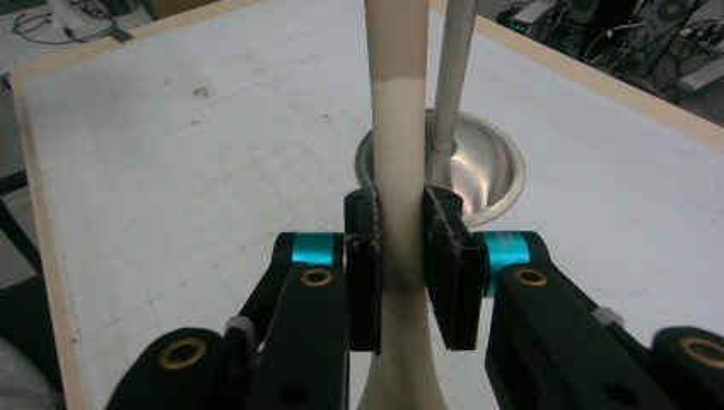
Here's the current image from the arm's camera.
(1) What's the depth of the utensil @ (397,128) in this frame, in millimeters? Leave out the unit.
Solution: 90
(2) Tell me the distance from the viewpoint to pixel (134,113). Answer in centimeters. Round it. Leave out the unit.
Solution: 40
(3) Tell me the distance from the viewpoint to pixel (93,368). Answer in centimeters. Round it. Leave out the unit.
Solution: 23
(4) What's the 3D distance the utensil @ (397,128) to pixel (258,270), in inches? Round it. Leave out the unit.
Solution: 8
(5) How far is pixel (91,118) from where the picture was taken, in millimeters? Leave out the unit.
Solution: 401
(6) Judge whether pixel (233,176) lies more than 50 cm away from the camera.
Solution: no
